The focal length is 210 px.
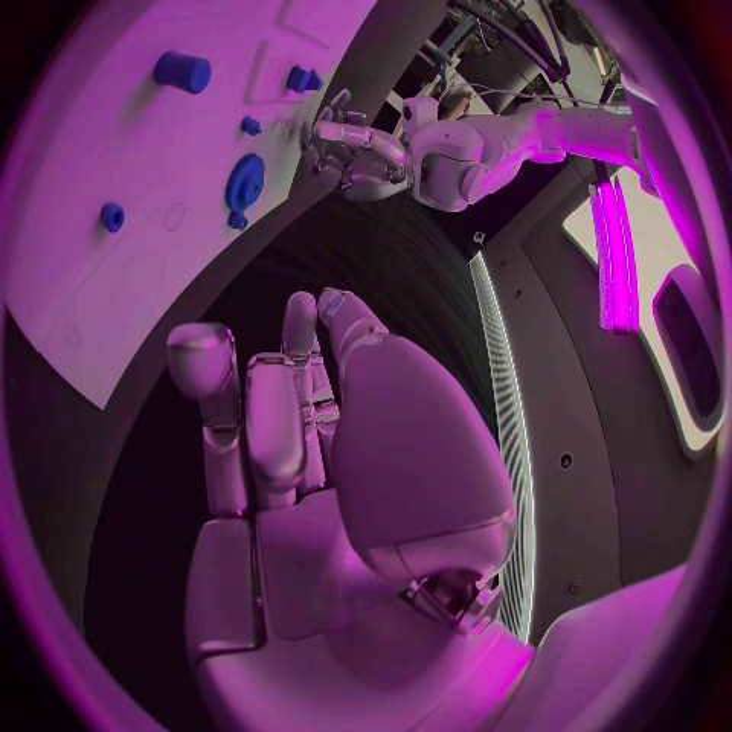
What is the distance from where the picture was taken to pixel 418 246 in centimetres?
166.7

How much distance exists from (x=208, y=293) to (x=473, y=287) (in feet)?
9.361

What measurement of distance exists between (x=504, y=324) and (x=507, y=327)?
53 mm

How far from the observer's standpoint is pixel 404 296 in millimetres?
1244

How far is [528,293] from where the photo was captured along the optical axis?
5.682 ft

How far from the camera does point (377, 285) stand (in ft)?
3.637

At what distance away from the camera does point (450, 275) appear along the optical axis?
194.9 cm

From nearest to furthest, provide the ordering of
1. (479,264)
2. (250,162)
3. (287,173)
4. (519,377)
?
(250,162) < (287,173) < (519,377) < (479,264)

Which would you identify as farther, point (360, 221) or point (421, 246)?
point (421, 246)

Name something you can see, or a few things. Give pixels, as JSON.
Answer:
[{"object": "bright pink light strip", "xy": [615, 246]}, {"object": "pale wall panel", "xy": [687, 359]}]

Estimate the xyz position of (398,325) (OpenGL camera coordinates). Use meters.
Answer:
(0.213, 0.178, -1.115)

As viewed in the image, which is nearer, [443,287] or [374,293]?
[374,293]

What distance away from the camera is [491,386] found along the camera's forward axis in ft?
5.772

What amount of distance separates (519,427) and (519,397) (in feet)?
0.751

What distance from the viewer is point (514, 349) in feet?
5.623

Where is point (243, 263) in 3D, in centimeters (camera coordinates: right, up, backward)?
(-22.3, 15.7, -33.5)

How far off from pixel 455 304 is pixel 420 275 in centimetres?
51.5

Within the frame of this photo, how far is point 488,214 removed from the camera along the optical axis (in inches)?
88.60
